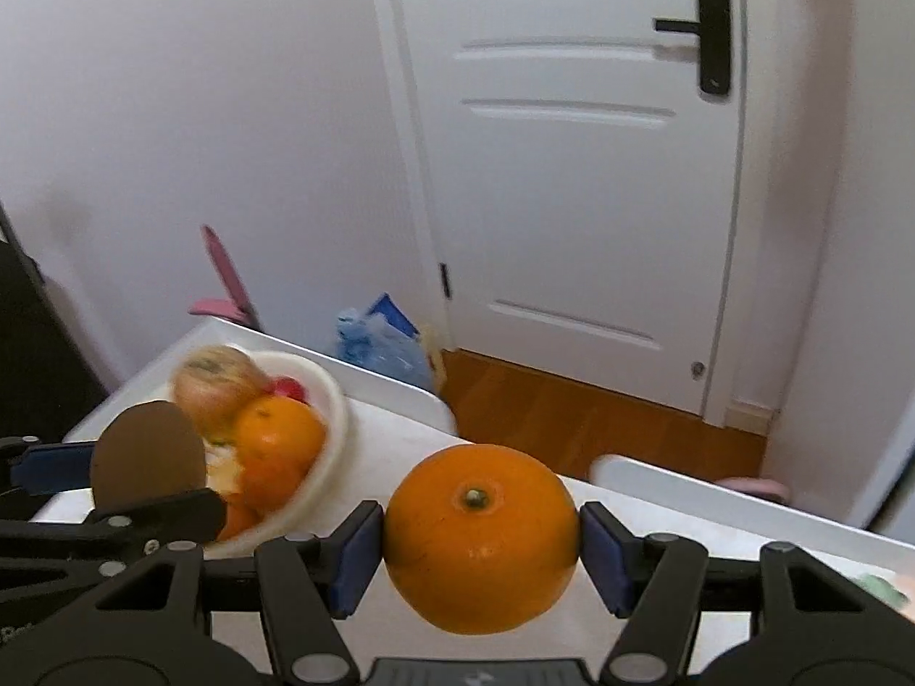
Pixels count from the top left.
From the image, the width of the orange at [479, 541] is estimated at 2 inches.
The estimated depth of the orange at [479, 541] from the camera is 5 inches.
